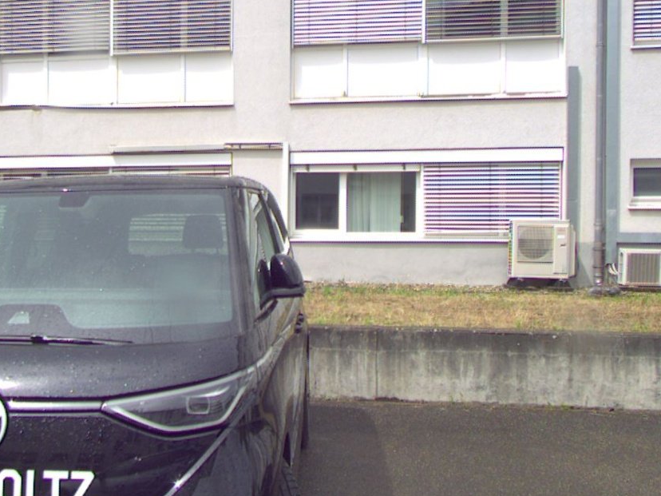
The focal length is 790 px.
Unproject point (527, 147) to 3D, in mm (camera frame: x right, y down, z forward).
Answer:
(3005, -1529, 13211)

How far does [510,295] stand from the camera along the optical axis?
11.2 metres

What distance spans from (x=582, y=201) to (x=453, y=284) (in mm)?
2359

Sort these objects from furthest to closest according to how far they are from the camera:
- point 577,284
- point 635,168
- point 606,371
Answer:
point 635,168, point 577,284, point 606,371

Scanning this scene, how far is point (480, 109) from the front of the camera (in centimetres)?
1317

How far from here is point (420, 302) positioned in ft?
32.5

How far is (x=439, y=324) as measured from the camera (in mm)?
7846

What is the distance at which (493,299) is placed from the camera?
1056 cm

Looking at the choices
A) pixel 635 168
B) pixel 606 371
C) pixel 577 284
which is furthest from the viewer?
pixel 635 168

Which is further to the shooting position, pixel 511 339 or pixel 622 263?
pixel 622 263

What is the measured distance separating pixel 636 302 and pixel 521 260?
2.26 meters

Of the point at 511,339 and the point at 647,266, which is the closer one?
the point at 511,339

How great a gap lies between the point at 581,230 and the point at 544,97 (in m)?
2.08

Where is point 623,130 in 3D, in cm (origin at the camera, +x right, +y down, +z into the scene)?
(439, -174, 1317)

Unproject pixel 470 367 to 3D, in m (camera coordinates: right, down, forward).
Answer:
(1.25, 1.07, 7.71)

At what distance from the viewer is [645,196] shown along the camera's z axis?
43.6 ft

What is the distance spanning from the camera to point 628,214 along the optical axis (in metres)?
13.2

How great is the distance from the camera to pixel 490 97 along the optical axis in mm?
13176

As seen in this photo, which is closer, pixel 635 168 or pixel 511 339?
pixel 511 339

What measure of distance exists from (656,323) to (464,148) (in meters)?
5.51

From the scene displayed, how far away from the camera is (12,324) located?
9.27 feet

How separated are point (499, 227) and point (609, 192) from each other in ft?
5.51

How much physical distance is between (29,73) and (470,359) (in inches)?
376
